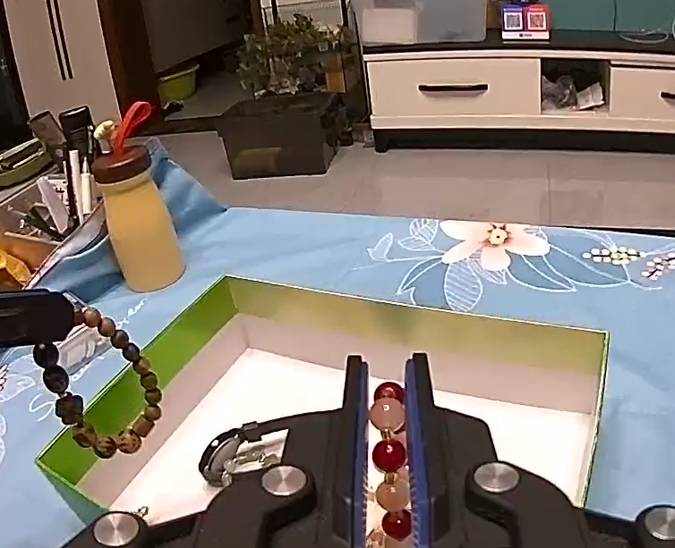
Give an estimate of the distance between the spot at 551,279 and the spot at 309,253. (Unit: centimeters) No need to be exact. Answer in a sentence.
The distance from the spot at 551,279 to the spot at 309,253 is 24 cm.
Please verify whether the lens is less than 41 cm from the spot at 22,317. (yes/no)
Yes.
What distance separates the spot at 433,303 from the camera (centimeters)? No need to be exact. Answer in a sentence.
Measured from the camera, the spot at 433,303 is 47 cm away.
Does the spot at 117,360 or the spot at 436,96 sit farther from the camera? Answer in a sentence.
Depth comparison of the spot at 117,360 and the spot at 436,96: the farther is the spot at 436,96.
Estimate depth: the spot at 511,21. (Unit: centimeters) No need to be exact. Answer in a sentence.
Measured from the camera, the spot at 511,21 is 164 cm away.
